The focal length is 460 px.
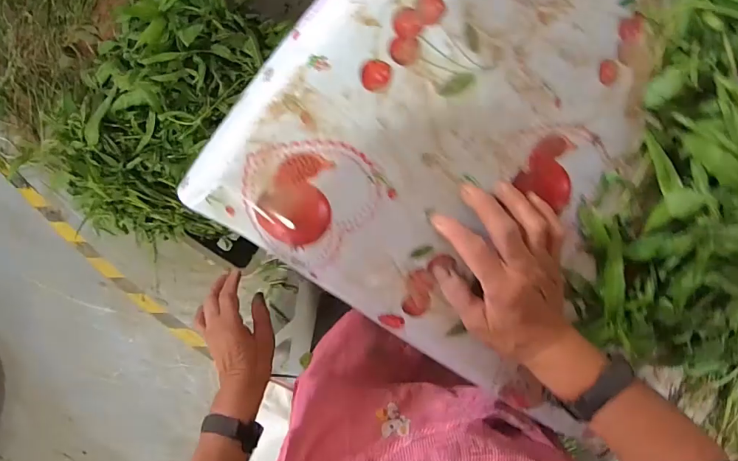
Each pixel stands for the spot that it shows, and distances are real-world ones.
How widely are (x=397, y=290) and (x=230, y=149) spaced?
0.595 feet

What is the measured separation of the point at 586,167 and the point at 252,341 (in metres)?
0.38

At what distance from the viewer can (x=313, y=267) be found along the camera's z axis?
1.247 feet

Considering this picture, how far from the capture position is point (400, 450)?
0.46m

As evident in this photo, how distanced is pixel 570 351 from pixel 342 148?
0.26 m

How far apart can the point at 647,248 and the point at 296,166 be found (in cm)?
33.3

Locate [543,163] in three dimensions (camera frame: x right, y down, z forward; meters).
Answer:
(0.149, -0.055, 0.367)

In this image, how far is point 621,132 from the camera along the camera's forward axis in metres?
0.36

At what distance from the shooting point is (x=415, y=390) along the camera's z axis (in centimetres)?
57.1

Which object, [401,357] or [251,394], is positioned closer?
[251,394]

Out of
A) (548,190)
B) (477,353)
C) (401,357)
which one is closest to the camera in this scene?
(548,190)

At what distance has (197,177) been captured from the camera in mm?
358

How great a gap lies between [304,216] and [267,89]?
0.11 meters

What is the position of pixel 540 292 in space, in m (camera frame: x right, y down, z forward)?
(0.139, 0.053, 0.350)

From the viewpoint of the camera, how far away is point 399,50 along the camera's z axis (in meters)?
0.33

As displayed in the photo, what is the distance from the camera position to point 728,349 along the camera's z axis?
1.288 feet

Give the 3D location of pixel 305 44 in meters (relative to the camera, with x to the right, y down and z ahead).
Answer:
(-0.050, -0.144, 0.331)

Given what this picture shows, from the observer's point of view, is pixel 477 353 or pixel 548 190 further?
pixel 477 353

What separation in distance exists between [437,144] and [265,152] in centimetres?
13.5

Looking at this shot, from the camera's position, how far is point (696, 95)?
1.084 ft

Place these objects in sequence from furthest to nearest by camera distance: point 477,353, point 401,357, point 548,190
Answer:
point 401,357, point 477,353, point 548,190

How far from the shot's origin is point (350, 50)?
0.33m
